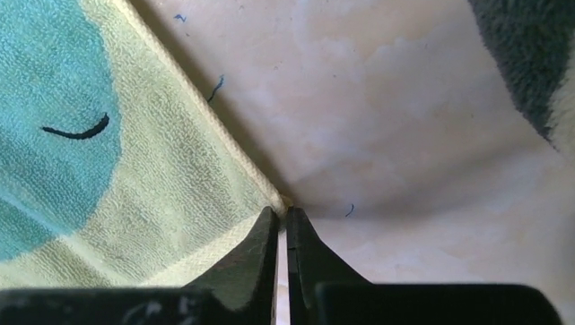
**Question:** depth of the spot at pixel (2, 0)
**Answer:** About 13 cm.

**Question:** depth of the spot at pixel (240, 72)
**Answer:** About 13 cm.

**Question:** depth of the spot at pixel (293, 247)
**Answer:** About 10 cm.

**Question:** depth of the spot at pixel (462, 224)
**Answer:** About 15 cm.

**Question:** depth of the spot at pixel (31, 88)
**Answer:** About 14 cm.

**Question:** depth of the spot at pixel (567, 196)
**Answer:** About 13 cm.

